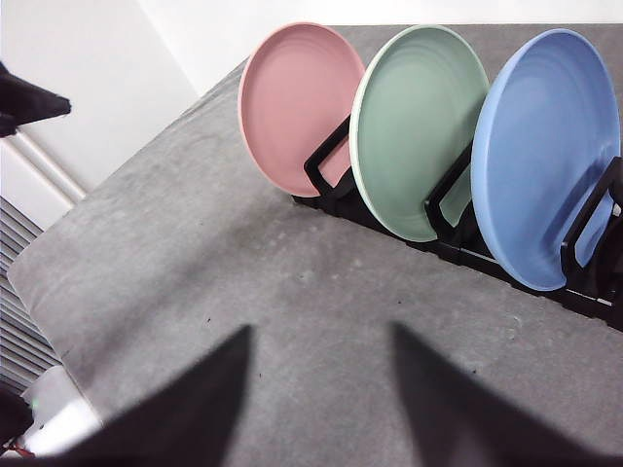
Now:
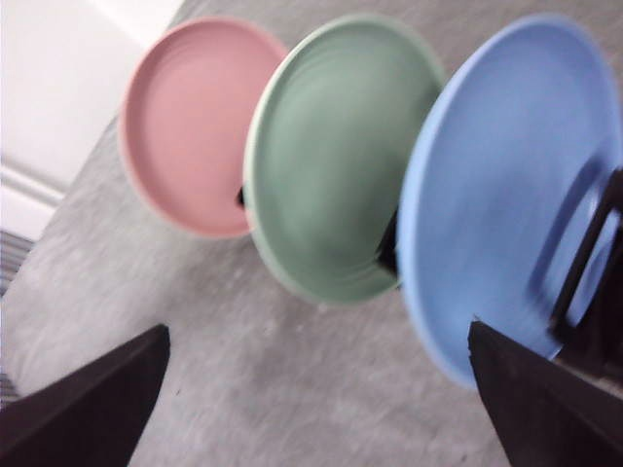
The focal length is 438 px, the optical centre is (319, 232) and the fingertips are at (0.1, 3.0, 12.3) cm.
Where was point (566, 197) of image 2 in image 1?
[575, 184]
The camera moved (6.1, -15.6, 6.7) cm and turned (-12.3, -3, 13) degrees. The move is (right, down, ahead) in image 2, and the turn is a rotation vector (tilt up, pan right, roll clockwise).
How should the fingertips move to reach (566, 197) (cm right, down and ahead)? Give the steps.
In image 1: (575, 184)
Lens distortion: small
Without the rotation = (575, 184) rotated by (12.3, 3, -13) degrees = (594, 16)
Shift in y = 16 - 197 = -181 px
Pixels from centre = 16 - 232 = -216 px
Depth = (focal length × move down - pixels from centre × move ahead) / shift = (438 × (-15.6) - (-216) × 6.7) / (-181) = (-6832.8 - (-1447.2)) / (-181) = -5385.6 / (-181) = 29.8 cm
Right of the camera ≈ 16.7 cm
Down from the camera ≈ -2.4 cm
From the fingertips = (right, down, depth) - fingertips = (16.7, -2.4, 29.8) - (0.1, 3.0, 12.3) = (16.6, -5.4, 17.5) cm
Would the fingertips close on that exact spot? no
